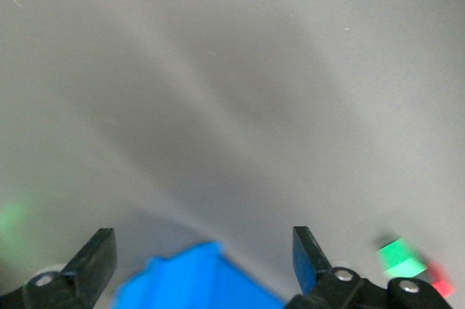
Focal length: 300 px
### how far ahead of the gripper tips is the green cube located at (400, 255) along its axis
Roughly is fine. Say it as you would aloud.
Ten inches

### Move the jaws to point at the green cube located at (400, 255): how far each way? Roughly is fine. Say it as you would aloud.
Ten inches right, five inches down

